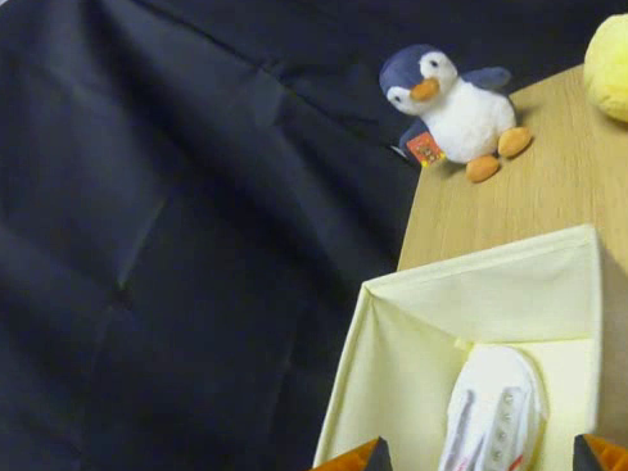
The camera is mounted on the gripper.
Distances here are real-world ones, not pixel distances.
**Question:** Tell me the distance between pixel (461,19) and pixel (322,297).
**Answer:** 69.3 centimetres

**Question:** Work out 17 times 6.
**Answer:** 17 times 6 is 102.

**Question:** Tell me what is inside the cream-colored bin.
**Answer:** A mostly white object with a rounded end is inside the cream-colored bin.

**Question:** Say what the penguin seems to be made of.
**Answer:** The penguin seems to be made of soft, fuzzy plush fabric.

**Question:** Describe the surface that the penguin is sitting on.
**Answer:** It is sitting on a light brown surface with a wood grain.

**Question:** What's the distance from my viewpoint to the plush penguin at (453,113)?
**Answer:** 48.7 centimetres

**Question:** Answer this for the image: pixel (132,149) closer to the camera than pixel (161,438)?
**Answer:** No

